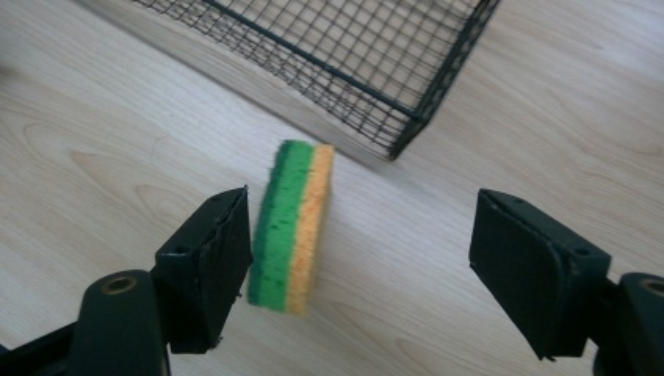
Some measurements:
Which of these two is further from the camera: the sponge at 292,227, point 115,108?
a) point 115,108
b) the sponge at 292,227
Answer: a
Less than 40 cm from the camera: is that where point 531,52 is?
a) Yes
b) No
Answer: a
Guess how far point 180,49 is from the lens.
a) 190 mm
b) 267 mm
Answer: b
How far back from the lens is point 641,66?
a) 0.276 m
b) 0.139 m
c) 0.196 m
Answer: a
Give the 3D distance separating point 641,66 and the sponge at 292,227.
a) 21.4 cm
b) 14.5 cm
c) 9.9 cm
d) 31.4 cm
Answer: d
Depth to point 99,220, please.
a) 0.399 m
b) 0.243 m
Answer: b
